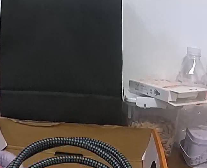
Q1. Could you check if the surface at (204, 133) is closer to the camera than 200 mm?
A) Yes
B) No
A1. B

Q2. Compute the depth of the surface at (166, 114) in camera coordinates.
A) 223 mm
B) 446 mm
A2. B

Q3. depth of the surface at (31, 11)
A) 441 mm
B) 715 mm
A3. A

